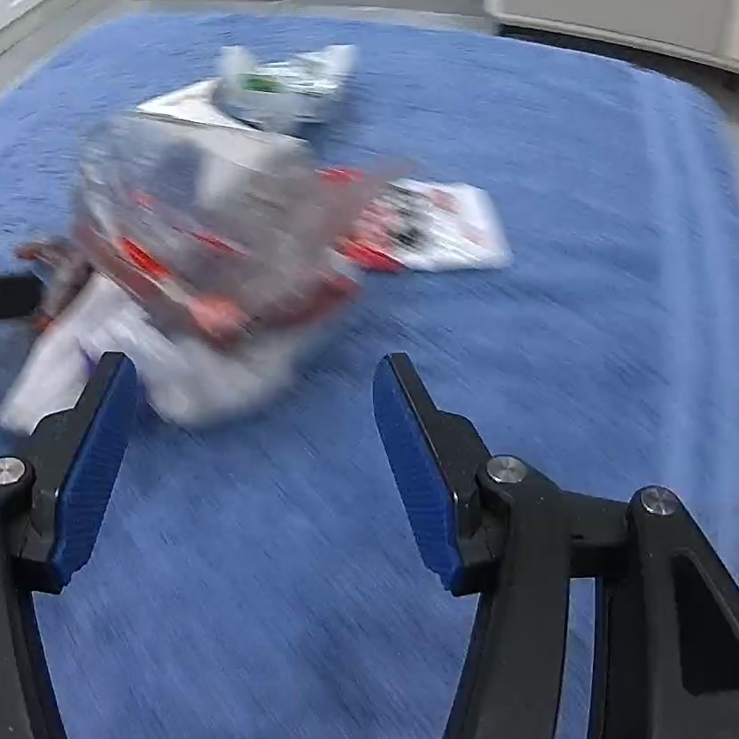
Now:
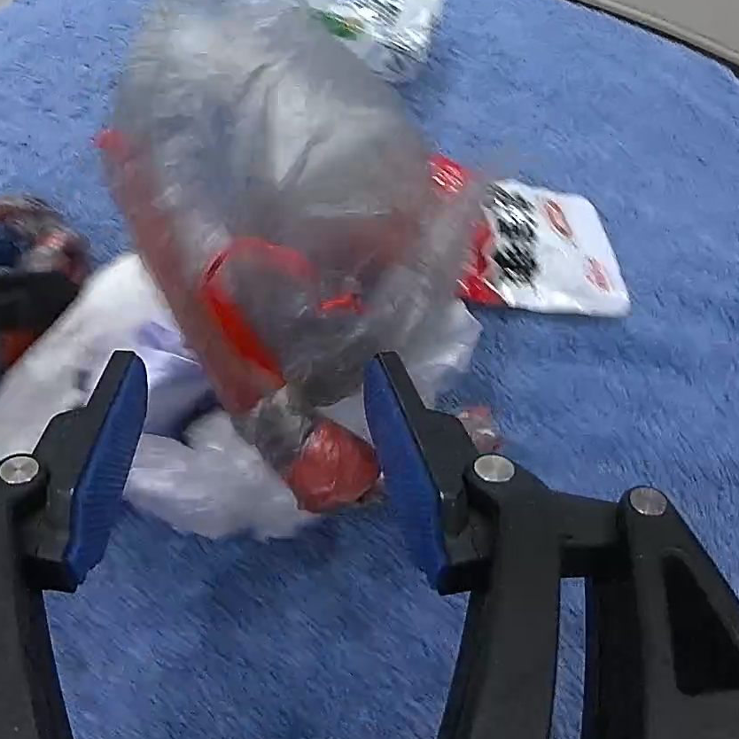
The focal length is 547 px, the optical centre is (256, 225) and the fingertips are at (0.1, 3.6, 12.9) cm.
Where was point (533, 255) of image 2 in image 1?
[426, 231]
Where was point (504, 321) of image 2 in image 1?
[401, 278]
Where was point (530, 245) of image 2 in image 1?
[423, 224]
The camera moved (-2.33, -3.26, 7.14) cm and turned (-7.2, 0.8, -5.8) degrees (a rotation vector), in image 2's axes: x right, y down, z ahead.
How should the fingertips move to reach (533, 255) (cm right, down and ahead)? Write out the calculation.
Same point in image 1: (426, 231)
Lens distortion: too large to triangulate
Estimated depth: about 17.6 cm
Right of the camera: about 9.8 cm
Down from the camera: about 1.1 cm
Offset = (right, down, depth) - fingertips = (9.8, 1.1, 17.6) - (0.1, 3.6, 12.9) = (9.7, -2.5, 4.7) cm
Between the fingers? no
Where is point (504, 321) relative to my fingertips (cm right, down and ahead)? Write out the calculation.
Same point in image 1: (401, 278)
Lens distortion: too large to triangulate
Estimated depth: about 17.1 cm
Right of the camera: about 8.5 cm
Down from the camera: about 3.3 cm
Offset = (right, down, depth) - fingertips = (8.5, 3.3, 17.1) - (0.1, 3.6, 12.9) = (8.4, -0.3, 4.2) cm
Between the fingers? no
